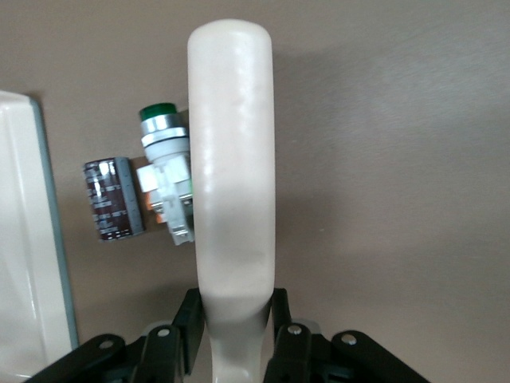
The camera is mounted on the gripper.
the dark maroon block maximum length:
5 centimeters
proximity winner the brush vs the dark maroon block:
The brush
